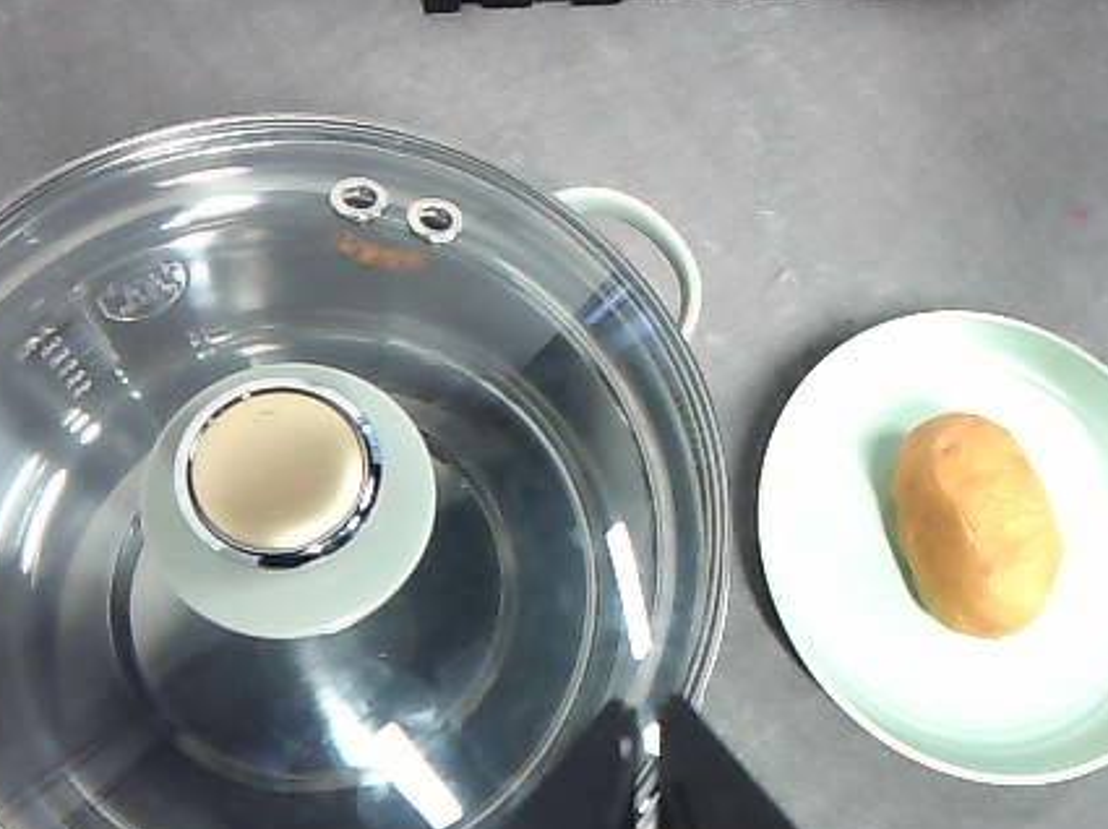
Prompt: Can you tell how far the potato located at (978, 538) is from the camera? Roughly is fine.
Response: Around 47 cm

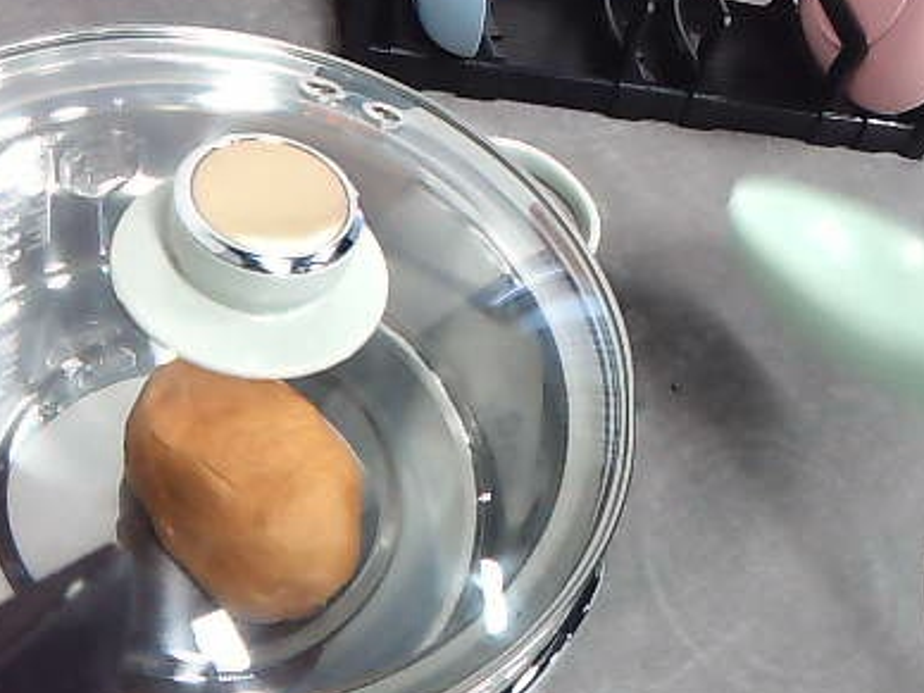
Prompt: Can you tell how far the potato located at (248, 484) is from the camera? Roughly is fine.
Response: Around 33 cm

